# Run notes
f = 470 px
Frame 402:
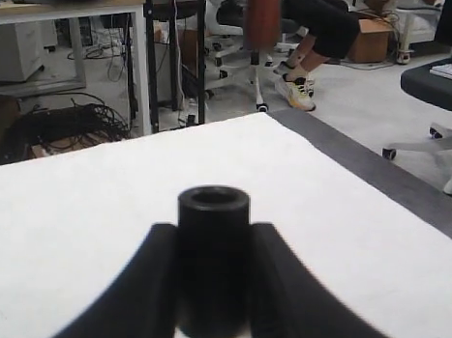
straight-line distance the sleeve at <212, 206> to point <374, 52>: 334.8 centimeters
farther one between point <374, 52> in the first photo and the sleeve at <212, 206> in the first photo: Point <374, 52> in the first photo
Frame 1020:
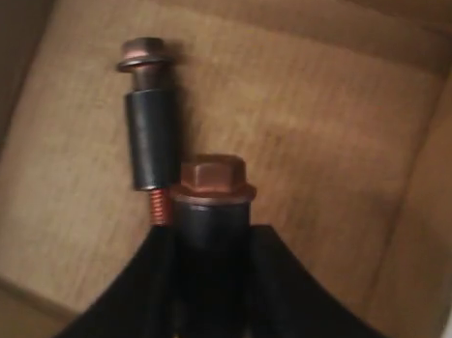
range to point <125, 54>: 17.0 centimeters
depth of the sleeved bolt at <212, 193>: 10.8 centimeters
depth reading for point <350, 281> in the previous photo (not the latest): 47.8 centimeters
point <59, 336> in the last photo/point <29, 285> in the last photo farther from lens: Point <29, 285> in the last photo
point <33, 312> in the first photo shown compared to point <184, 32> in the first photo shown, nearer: Point <33, 312> in the first photo shown
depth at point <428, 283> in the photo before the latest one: 47.9 centimeters
